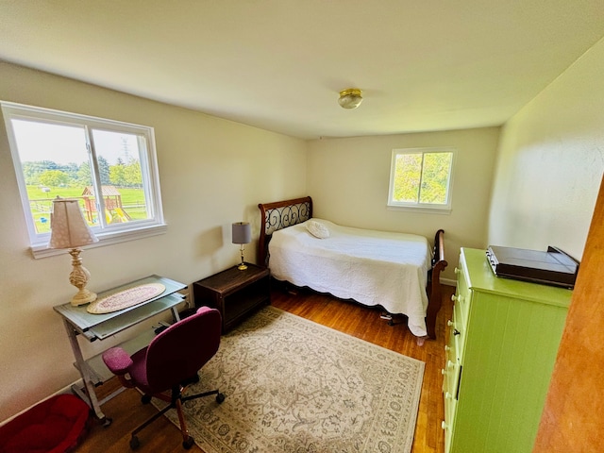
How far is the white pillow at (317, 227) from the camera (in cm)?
363.9
